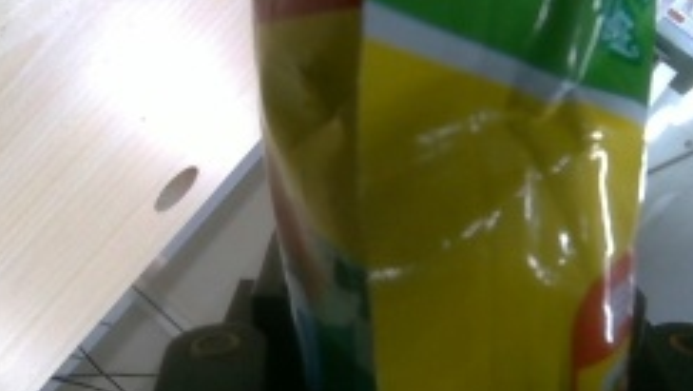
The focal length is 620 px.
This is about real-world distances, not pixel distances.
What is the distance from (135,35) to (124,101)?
0.059 meters

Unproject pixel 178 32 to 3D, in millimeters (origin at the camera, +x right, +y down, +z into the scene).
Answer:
(-104, -101, 388)

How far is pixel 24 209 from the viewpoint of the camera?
1.310ft

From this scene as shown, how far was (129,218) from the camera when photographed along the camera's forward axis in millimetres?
557

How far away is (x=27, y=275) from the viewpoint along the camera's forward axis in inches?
18.72

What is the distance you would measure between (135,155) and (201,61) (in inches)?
3.54

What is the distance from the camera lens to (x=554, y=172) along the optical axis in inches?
2.34

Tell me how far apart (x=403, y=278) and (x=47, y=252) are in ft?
1.562

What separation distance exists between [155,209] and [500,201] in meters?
0.570

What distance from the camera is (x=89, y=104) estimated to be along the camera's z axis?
36.9cm

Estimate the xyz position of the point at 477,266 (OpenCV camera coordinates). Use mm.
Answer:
(13, 7, 60)

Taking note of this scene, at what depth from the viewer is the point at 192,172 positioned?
0.598m

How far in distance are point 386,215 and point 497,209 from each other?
0.035 ft

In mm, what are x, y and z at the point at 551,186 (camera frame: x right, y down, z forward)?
(20, -1, 60)

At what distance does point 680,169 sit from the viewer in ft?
11.790

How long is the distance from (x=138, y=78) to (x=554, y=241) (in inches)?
14.64

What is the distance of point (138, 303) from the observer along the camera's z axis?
2205 millimetres

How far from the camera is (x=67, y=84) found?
33.7 cm
